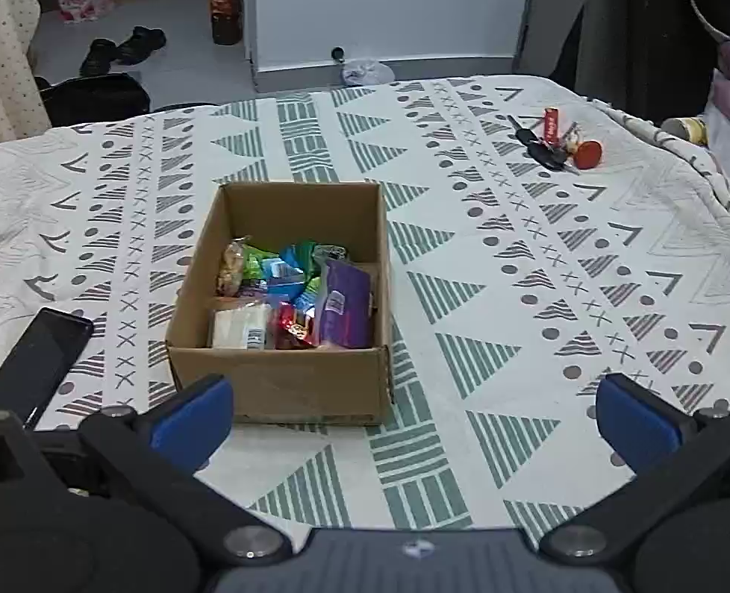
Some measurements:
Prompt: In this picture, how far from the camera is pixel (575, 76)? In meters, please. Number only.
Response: 0.942

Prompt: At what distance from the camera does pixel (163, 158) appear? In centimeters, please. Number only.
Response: 71.2

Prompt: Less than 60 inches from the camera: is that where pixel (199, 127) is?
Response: Yes.

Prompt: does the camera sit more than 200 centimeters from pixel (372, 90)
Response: No.

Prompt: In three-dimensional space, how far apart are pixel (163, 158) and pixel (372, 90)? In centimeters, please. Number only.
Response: 34.1

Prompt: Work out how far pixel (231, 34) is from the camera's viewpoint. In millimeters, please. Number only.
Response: 1946

